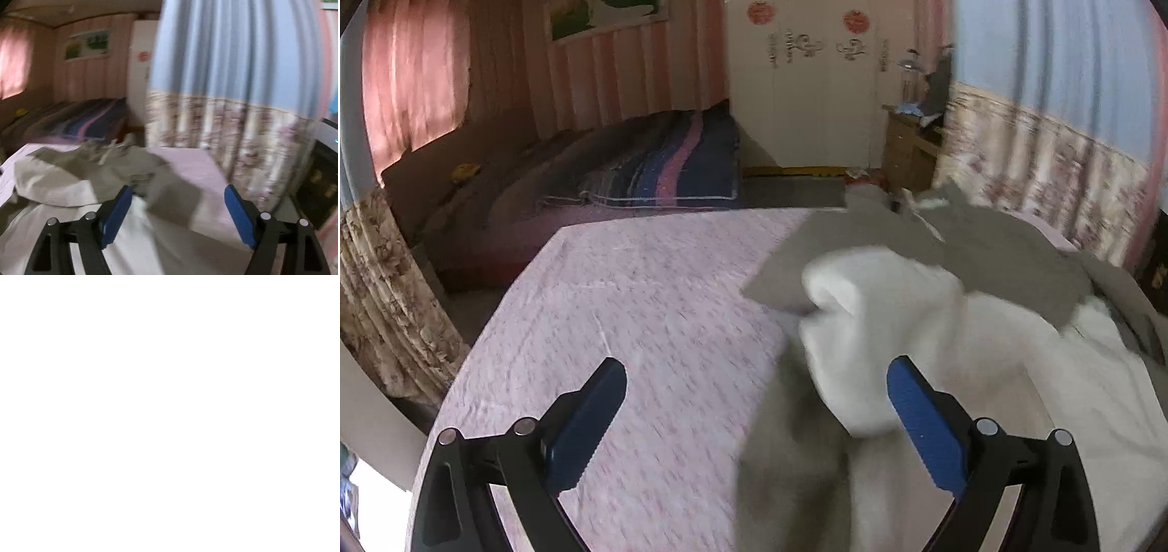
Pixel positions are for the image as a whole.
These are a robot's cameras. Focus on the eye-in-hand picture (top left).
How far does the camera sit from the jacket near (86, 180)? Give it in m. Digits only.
0.342
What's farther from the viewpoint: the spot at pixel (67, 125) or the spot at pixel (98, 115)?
spot at pixel (98, 115)
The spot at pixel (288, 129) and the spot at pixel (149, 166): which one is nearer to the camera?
spot at pixel (149, 166)
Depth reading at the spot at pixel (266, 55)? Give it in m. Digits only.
0.468
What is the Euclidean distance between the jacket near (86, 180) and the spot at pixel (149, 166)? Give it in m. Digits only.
0.190
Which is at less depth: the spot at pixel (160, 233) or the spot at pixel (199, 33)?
spot at pixel (160, 233)
